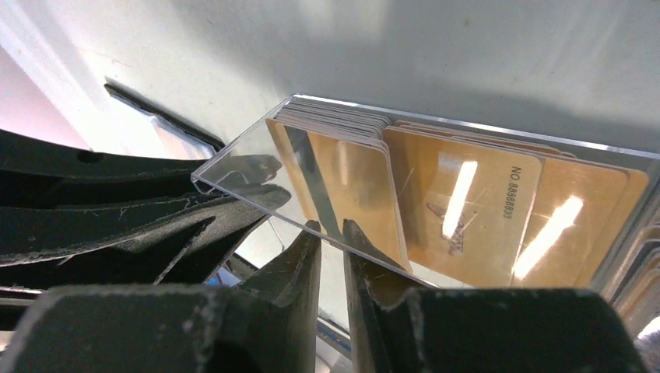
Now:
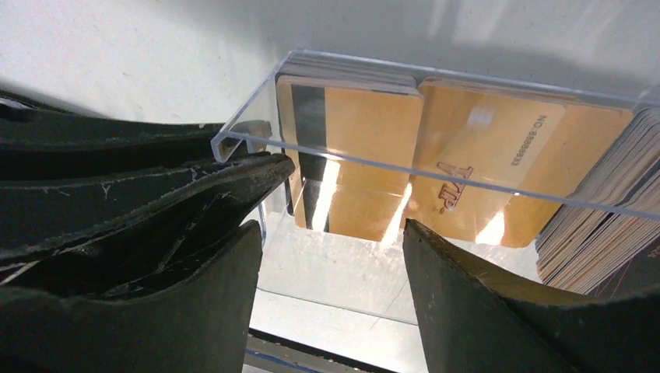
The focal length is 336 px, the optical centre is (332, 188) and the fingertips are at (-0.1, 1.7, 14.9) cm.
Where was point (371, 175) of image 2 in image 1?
[363, 211]
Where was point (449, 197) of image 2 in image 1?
[452, 240]
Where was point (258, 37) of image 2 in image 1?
[273, 81]
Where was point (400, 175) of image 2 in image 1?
[391, 215]
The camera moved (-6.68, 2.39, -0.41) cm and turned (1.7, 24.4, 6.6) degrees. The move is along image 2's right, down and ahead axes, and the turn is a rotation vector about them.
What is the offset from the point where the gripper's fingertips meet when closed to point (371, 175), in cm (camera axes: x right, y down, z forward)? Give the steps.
Same point in image 1: (363, 211)
Lens distortion: small
Corrected for the turn = (363, 211) rotated by (-1.7, -24.4, -6.6) degrees = (219, 227)
Shift in x = 219 - 371 = -152 px
Pixels from centre = 219 - 332 = -113 px
Depth = (focal length * move right - pixels from centre * move ahead) / shift = (336 * (-6.68) - (-113) * (-0.41)) / (-152) = (-2244.48 - 46.33) / (-152) = -2290.81 / (-152) = 15.1 cm
Right of the camera = (x - centre x) * depth / focal length = (371 - 332) * 15.1 / 336 = 1.8 cm
Down from the camera = (y - centre y) * depth / focal length = (175 - 188) * 15.1 / 336 = -0.6 cm
Offset = (right, down, depth) - fingertips = (1.8, -0.6, 15.1) - (-0.1, 1.7, 14.9) = (1.9, -2.3, 0.2) cm
Between the fingers? no
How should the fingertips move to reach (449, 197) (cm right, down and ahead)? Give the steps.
Same point in image 1: (452, 240)
Lens distortion: small
Corrected for the turn = (452, 240) rotated by (-1.7, -24.4, -6.6) degrees = (310, 242)
Shift in x = 310 - 449 = -139 px
Pixels from centre = 310 - 332 = -22 px
Depth = (focal length * move right - pixels from centre * move ahead) / shift = (336 * (-6.68) - (-22) * (-0.41)) / (-139) = (-2244.48 - 9.02) / (-139) = -2253.5 / (-139) = 16.2 cm
Right of the camera = (x - centre x) * depth / focal length = (449 - 332) * 16.2 / 336 = 5.6 cm
Down from the camera = (y - centre y) * depth / focal length = (197 - 188) * 16.2 / 336 = 0.4 cm
Offset = (right, down, depth) - fingertips = (5.6, 0.4, 16.2) - (-0.1, 1.7, 14.9) = (5.7, -1.3, 1.3) cm
Between the fingers? no
